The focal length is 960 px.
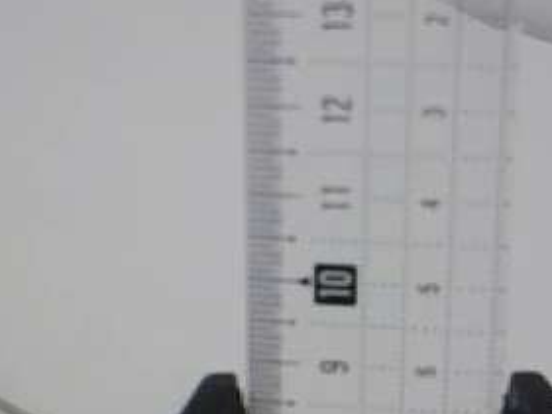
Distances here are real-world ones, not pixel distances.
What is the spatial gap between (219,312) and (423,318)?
336 mm

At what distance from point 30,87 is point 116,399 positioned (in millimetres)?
283

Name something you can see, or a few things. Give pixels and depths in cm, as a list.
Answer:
- ruler (374, 157): 10.7 cm

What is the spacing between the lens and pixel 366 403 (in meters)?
0.113

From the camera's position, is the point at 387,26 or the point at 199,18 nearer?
the point at 387,26

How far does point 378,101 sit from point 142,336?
33.1 cm

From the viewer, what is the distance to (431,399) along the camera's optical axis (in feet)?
0.366

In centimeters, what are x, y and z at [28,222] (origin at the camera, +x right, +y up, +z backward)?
(-11.9, -0.8, -48.6)

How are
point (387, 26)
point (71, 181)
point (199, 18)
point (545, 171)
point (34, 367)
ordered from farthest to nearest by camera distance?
1. point (199, 18)
2. point (545, 171)
3. point (71, 181)
4. point (34, 367)
5. point (387, 26)

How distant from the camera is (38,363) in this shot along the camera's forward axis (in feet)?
1.320

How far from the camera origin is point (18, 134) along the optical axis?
561 mm

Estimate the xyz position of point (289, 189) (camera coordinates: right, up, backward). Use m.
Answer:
(0.002, 0.002, -0.109)

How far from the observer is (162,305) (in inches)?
17.41

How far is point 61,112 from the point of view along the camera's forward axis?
0.587 metres

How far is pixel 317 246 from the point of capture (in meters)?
0.109

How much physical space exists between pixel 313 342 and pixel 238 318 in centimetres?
32.9

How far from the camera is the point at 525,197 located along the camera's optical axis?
56.6 cm

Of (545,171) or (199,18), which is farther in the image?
(199,18)
